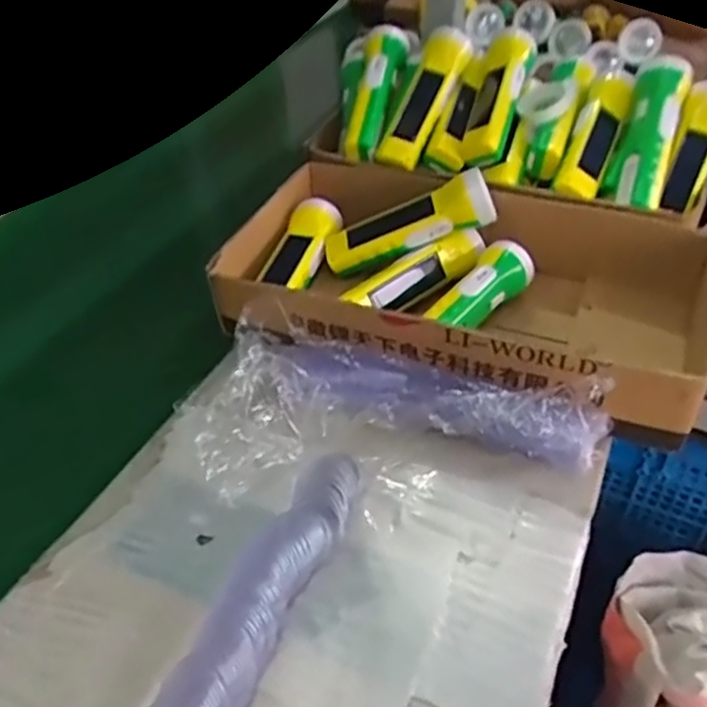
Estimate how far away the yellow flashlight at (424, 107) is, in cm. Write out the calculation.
Edge pixels: (459, 29), (389, 164)
True size ≈ 16.2 cm
Size in pixels = √((459 − 389)² + (164 − 29)²) = 152 px
Focal length ≈ 710 px
Depth = focal length × true size ÷ size in pixels = 710 × 16.2 ÷ 152 = 75.7 cm
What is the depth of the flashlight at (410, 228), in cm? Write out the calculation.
Edge pixels: (325, 253), (490, 192)
True size ≈ 17.0 cm
Size in pixels = √((490 − 325)² + (253 − 192)²) = 176 px
Depth = focal length × true size ÷ size in pixels = 710 × 17.0 ÷ 176 = 68.6 cm
